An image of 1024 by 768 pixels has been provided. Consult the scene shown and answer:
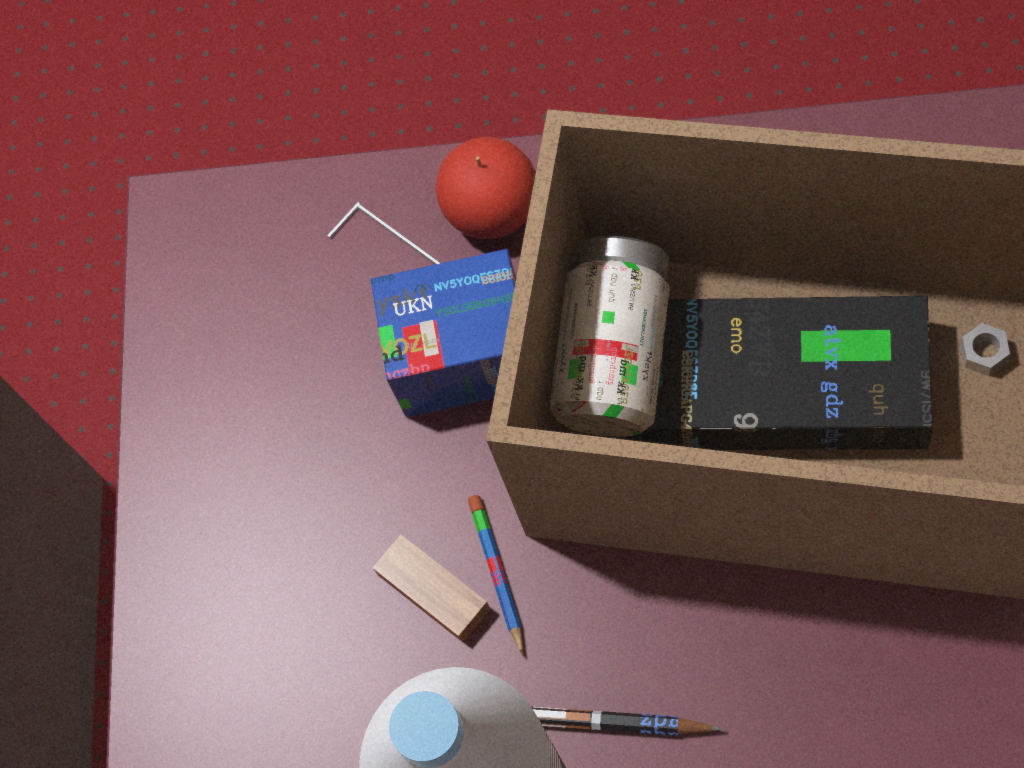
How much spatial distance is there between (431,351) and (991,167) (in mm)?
342

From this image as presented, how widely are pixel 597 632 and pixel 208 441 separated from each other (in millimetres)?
279

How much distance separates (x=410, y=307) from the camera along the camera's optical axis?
45.84 inches

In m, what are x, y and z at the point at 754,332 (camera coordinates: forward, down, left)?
(1.154, -0.031, -0.146)

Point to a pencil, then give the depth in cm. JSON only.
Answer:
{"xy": [619, 721], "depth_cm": 110.9}

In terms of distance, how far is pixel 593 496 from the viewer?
107.2 centimetres

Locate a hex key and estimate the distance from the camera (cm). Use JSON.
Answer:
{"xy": [385, 226], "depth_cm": 125.7}

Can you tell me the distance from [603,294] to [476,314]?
9.1 cm

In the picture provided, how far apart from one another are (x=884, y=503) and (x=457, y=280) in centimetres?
30.9

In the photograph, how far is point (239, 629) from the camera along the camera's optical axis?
1171mm

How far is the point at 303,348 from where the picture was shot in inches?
48.64

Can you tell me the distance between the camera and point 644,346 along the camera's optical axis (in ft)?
3.618

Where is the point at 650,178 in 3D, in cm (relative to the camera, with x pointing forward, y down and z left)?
(111.8, -12.0, -8.1)

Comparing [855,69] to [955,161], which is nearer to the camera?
[955,161]

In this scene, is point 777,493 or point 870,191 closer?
point 777,493

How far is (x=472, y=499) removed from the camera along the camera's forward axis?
117.4 cm

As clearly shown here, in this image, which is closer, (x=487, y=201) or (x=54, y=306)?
(x=487, y=201)

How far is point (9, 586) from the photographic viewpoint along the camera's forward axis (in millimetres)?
1617

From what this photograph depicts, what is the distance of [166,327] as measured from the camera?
1.254 m
